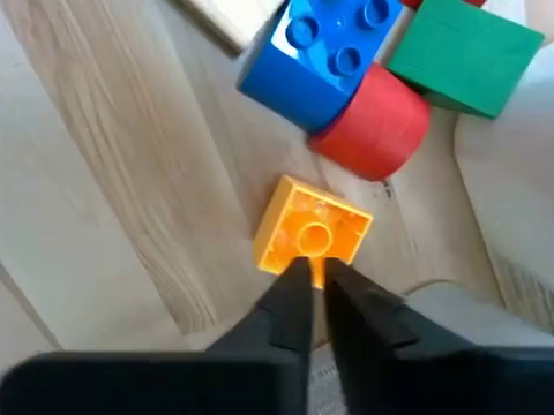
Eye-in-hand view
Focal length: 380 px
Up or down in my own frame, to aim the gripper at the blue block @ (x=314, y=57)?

up

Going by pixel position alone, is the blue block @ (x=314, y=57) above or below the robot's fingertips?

above

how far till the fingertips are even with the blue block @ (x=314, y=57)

approximately 2.8 centimeters

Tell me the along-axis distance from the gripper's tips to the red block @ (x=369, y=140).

approximately 3.2 centimeters

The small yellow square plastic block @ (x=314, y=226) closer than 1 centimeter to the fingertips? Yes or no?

no

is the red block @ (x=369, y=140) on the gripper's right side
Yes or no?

yes

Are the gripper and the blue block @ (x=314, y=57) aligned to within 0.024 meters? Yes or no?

no

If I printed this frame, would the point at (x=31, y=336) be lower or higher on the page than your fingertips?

lower

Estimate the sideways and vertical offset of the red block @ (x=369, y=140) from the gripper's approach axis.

1.9 centimeters right and 3.3 centimeters up

